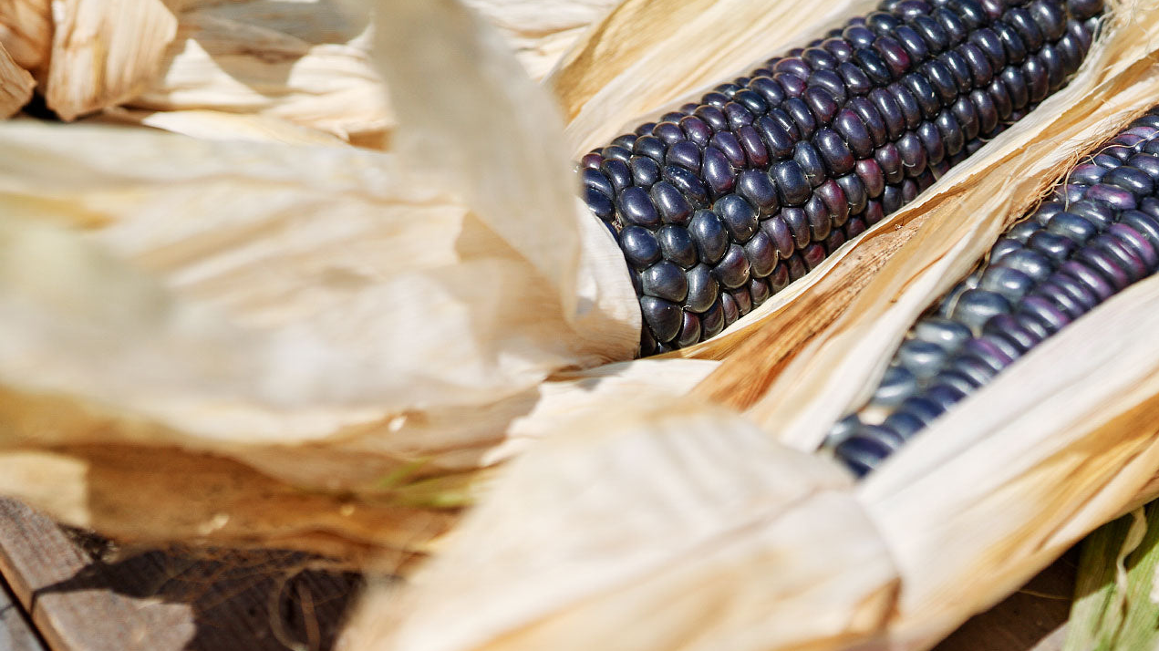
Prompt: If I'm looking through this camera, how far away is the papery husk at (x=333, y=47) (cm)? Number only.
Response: 35.4

